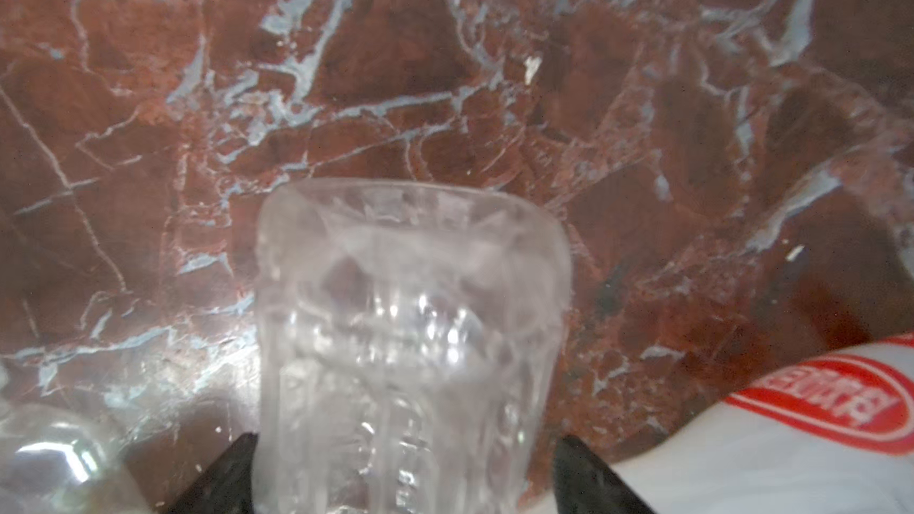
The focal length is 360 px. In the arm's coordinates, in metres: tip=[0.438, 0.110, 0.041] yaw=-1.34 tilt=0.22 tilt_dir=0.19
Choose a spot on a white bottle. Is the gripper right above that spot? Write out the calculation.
White bottle: pixel (805, 461)
Going straight down, the gripper lands at: (405, 378)
Offset right in the picture ≈ 0.106 m
Offset up in the picture ≈ -0.001 m
Picture right, in the arm's axes = (cos(yaw), sin(yaw)) = (cos(-1.34), sin(-1.34)) = (0.229, -0.973)
Picture up, in the arm's axes = (-sin(yaw), cos(yaw)) = (0.973, 0.229)
Move = offset right × picture right + offset up × picture up = 0.106 × (0.229, -0.973) + (-0.001) × (0.973, 0.229) = (0.023, -0.103) m
Target = tip + move = (0.438, 0.110) + (0.023, -0.103) = (0.461, 0.007) m
Length of the move = √(0.023² + (-0.103)²) = 0.106 m
Lined up (within 0.02 m)? 0.106 ≥ 0.02, so no
